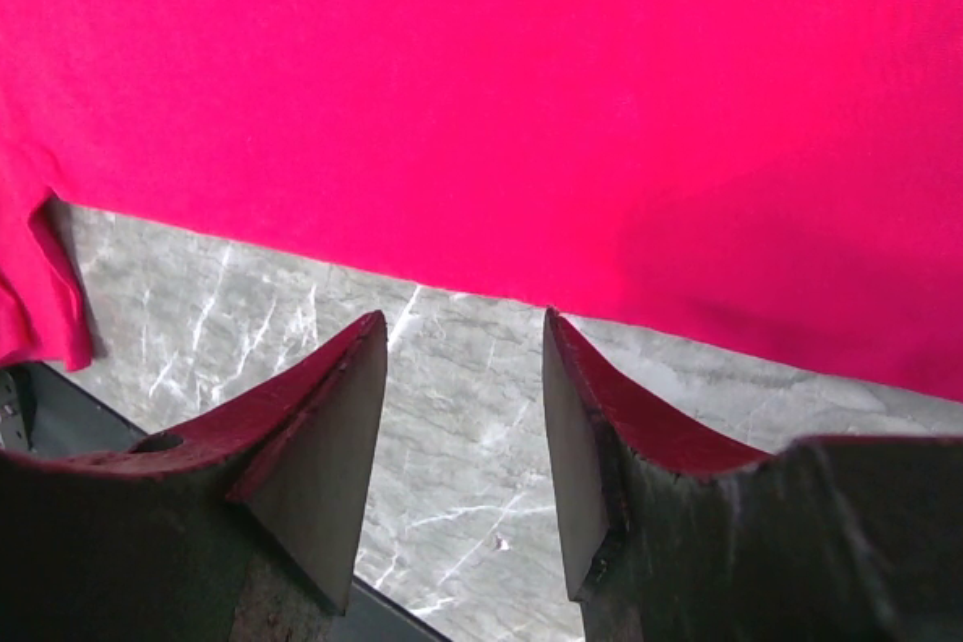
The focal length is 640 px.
Would you say the fabric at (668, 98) is left or right of the gripper? Reply in plain English. Going by the photo, right.
Along the line the hand is pointing, how far ahead of the fingertips does the fabric lie? Reply in plain English. About 49 mm along the axis.
